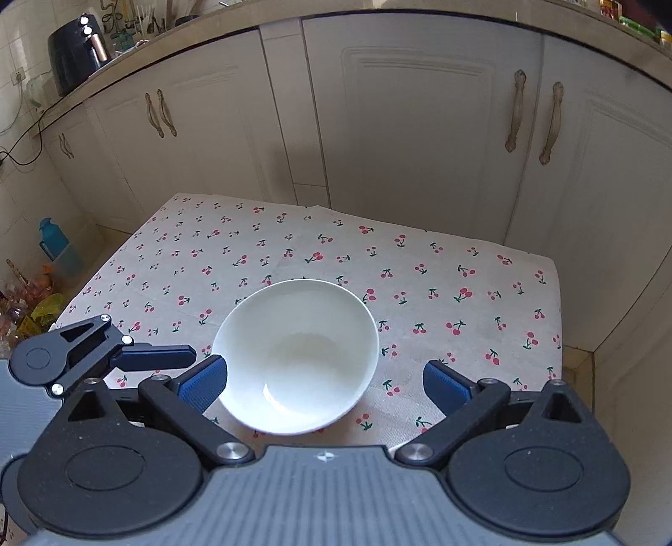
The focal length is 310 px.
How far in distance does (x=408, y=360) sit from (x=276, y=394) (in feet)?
0.338

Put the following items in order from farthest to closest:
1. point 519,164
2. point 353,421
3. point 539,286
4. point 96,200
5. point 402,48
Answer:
point 96,200
point 519,164
point 402,48
point 539,286
point 353,421

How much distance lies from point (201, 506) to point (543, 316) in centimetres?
28.6

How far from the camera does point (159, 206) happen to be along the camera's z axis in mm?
983

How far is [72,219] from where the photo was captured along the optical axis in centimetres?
131.9

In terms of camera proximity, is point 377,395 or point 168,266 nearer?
point 377,395

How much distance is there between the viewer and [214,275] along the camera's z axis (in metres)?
0.324

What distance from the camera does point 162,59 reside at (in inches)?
19.79

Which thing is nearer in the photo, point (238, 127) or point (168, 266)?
point (168, 266)

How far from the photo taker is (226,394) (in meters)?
0.177

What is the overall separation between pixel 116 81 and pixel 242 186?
0.526 meters

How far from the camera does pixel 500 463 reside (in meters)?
0.044

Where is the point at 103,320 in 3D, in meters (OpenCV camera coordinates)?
(-0.147, 0.022, 0.169)

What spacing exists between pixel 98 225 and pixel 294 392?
5.700 ft

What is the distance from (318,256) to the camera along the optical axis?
0.317 meters

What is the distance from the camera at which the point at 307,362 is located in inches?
9.35

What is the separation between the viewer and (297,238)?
13.20 inches

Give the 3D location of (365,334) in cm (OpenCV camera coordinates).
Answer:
(2.5, 2.9, 19.5)

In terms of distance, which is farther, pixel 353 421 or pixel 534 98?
pixel 534 98

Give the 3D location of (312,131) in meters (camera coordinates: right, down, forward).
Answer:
(-0.025, -0.300, 0.547)

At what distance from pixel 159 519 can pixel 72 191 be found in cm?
193.0

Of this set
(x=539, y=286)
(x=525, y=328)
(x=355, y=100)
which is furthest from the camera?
(x=355, y=100)

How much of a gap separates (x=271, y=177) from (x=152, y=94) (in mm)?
411
